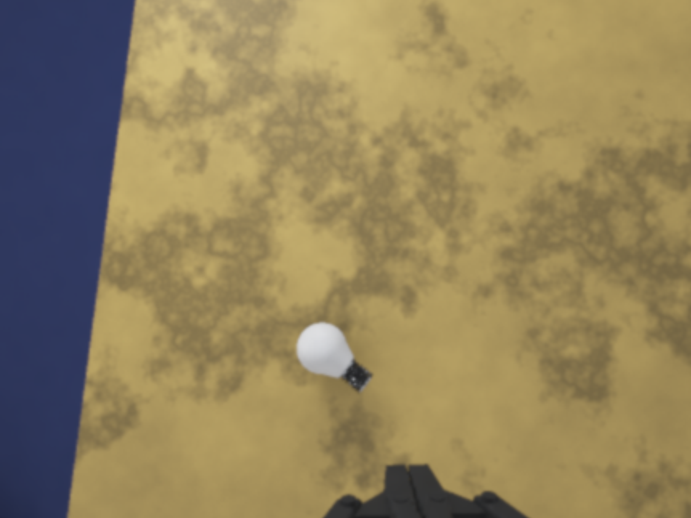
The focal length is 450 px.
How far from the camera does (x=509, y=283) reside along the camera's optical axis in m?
0.304

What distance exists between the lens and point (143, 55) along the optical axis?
0.329 meters

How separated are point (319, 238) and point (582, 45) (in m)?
0.226

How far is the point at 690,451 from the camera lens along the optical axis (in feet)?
0.954

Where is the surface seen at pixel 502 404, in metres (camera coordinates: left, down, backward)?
(-0.107, 0.099, -0.300)

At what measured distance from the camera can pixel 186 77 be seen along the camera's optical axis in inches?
12.83

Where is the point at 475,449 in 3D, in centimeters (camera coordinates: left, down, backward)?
(-8.9, 13.0, -30.0)

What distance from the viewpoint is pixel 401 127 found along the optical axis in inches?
12.36

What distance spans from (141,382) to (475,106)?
0.303 metres

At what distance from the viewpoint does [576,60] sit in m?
0.308

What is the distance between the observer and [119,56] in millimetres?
1289

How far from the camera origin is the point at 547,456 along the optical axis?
0.297 metres

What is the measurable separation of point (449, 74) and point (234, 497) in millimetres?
330

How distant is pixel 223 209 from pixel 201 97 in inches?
3.24
